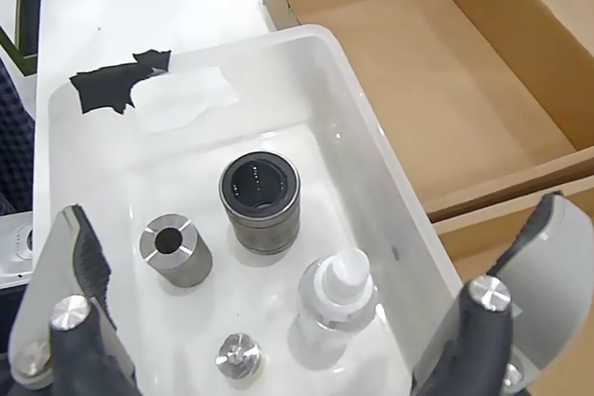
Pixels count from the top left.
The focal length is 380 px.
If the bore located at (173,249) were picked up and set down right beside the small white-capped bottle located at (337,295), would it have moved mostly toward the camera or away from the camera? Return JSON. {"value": "toward the camera"}
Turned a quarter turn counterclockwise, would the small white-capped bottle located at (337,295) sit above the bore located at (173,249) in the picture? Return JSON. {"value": "yes"}
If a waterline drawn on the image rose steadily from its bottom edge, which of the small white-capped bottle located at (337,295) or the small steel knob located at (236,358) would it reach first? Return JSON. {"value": "the small steel knob"}
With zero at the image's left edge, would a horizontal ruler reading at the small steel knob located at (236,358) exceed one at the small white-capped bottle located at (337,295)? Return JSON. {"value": "no"}
